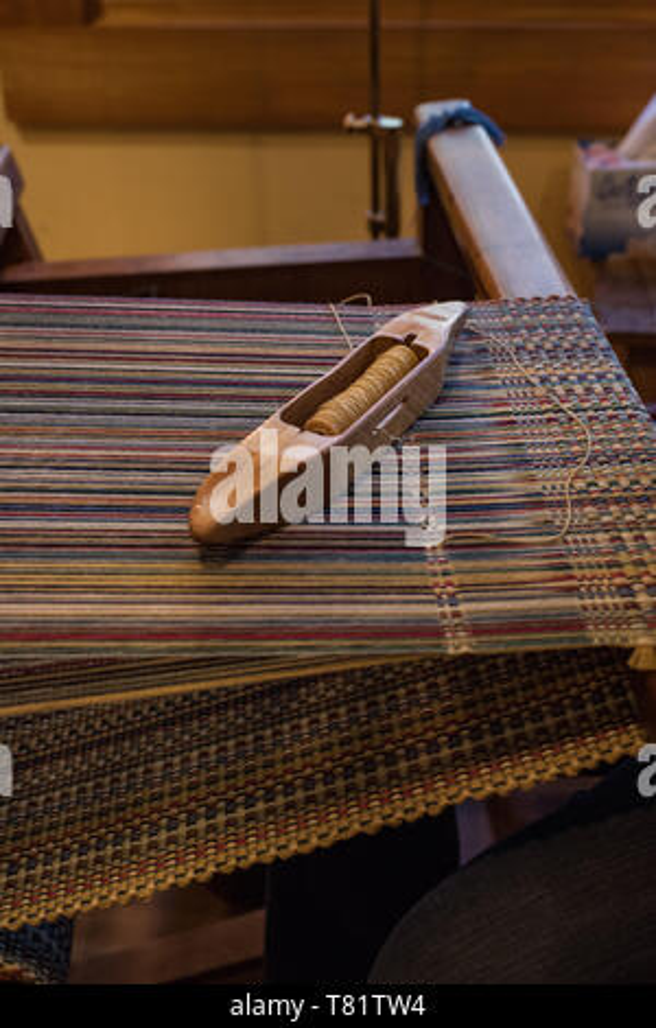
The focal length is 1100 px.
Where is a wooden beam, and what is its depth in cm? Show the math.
Pixel: (490, 215)
Edges: (427, 103), (534, 294)
Apparent span = sqrt((534 - 427)^2 + (294 - 103)^2) = 219 px
Real span ≈ 19.4 cm
Depth = focal length * real span / apparent span = 1100 * 19.4 / 219 = 97.4 cm
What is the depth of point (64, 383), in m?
0.80
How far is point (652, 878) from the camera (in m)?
0.75
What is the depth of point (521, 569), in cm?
70.3
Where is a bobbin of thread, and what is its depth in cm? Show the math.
Pixel: (364, 392)
Edges: (313, 431), (412, 351)
Apparent span = sqrt((412 - 313)^2 + (431 - 351)^2) = 127 px
Real span ≈ 8.9 cm
Depth = focal length * real span / apparent span = 1100 * 8.9 / 127 = 77.1 cm
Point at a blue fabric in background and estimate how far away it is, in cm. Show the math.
Pixel: (440, 125)
Edges: (416, 189), (477, 110)
Apparent span = sqrt((477 - 416)^2 + (189 - 110)^2) = 100 px
Real span ≈ 10.1 cm
Depth = focal length * real span / apparent span = 1100 * 10.1 / 100 = 111.1 cm
